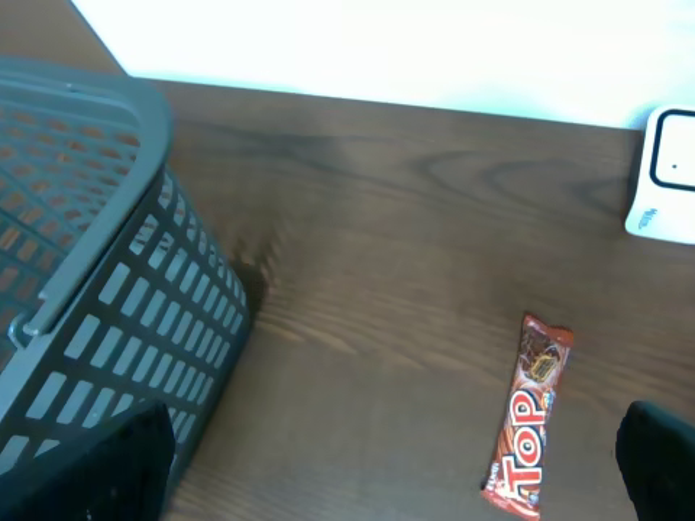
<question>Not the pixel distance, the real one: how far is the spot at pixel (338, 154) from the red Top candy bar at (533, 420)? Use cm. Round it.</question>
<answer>About 40 cm</answer>
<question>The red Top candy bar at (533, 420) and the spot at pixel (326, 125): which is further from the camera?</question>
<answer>The spot at pixel (326, 125)</answer>
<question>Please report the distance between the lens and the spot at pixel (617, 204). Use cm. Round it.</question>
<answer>About 51 cm</answer>
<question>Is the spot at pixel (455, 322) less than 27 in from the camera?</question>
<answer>Yep</answer>
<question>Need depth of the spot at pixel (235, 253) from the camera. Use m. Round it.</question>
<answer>About 0.59 m</answer>
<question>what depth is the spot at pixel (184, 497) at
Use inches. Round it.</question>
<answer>About 19 in</answer>
